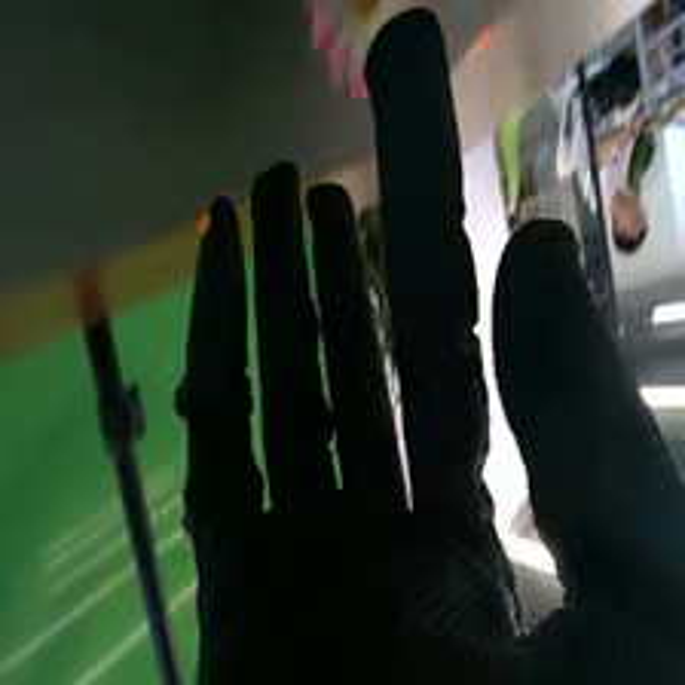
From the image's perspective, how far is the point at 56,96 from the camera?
0.360ft

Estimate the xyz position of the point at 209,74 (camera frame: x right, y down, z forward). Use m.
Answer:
(-0.053, -0.058, 0.133)

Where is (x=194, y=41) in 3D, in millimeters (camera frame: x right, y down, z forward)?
(-52, -58, 118)

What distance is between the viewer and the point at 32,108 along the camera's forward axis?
0.109 m

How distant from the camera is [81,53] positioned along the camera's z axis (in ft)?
0.335

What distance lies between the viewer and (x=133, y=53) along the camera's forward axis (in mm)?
110

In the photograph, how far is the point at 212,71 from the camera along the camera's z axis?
0.133 metres

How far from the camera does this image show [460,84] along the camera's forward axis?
0.262m

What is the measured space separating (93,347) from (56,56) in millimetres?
272

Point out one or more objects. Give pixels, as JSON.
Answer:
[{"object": "pink-petaled flower", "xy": [328, 35]}]

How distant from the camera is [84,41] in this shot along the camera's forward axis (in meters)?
0.100

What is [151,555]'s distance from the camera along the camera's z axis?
334 millimetres
